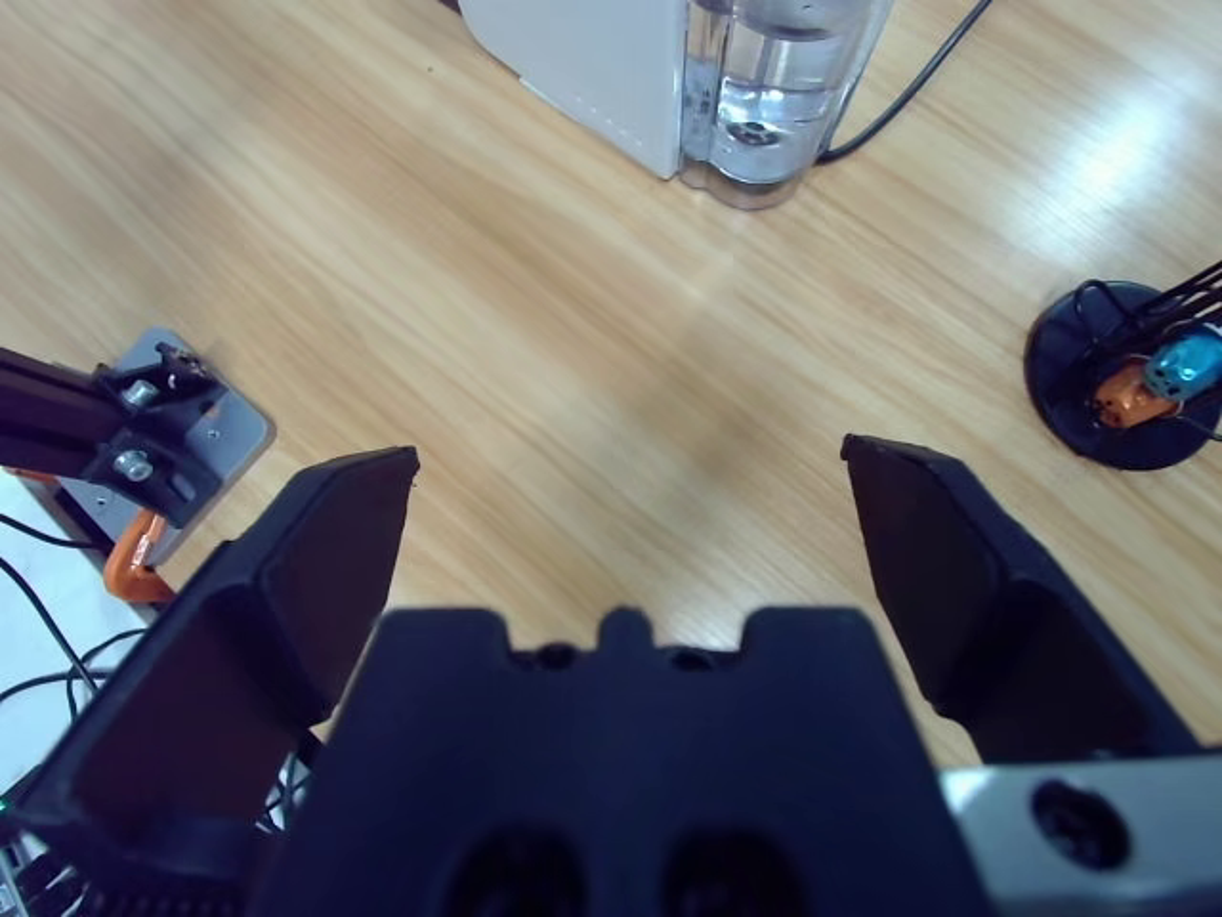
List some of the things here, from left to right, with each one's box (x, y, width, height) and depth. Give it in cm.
1. metal mounting plate: [61, 329, 214, 236]; 33.4 cm
2. orange clamp: [103, 508, 73, 96]; 31.6 cm
3. white coffee machine: [458, 0, 434, 208]; 27.9 cm
4. black round stand: [1025, 281, 197, 189]; 31.6 cm

